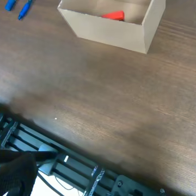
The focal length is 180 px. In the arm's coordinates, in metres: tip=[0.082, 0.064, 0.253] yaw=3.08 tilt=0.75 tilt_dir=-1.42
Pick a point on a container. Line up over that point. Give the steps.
Container: pixel (107, 28)
Going straight down, the gripper lands at: (148, 154)
Offset right in the image ≈ -0.072 m
Offset up in the image ≈ 0.253 m
Image right, in the arm's axes = (cos(yaw), sin(yaw)) = (cos(3.08), sin(3.08)) = (-0.998, 0.062)
Image up, in the arm's axes = (-sin(yaw), cos(yaw)) = (-0.062, -0.998)
Move = offset right · image right + offset up · image up = -0.072 · (-0.998, 0.062) + 0.253 · (-0.062, -0.998) = (0.056, -0.257) m
New position = tip + move = (0.082, 0.064) + (0.056, -0.257) = (0.138, -0.193) m
Distance to move = √(0.056² + (-0.257)²) = 0.263 m
Lined up before the move (within 0.02 m)? 0.263 ≥ 0.02, so no
